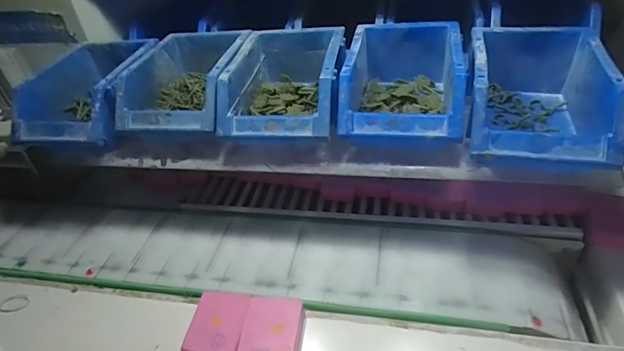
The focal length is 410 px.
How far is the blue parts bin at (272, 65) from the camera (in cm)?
49.6
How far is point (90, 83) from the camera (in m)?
0.488
